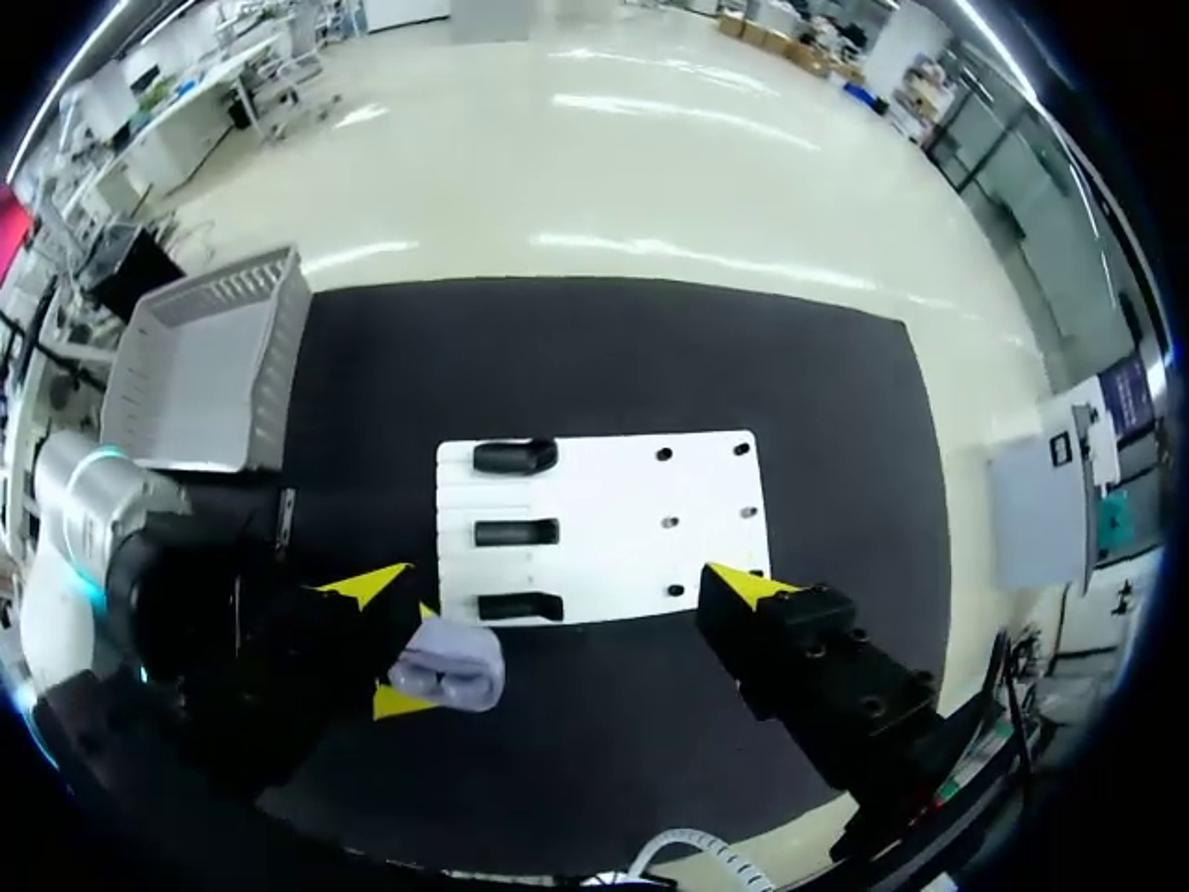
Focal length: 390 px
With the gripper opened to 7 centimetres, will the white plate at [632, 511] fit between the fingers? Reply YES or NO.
NO
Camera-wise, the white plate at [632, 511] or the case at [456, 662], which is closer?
the case
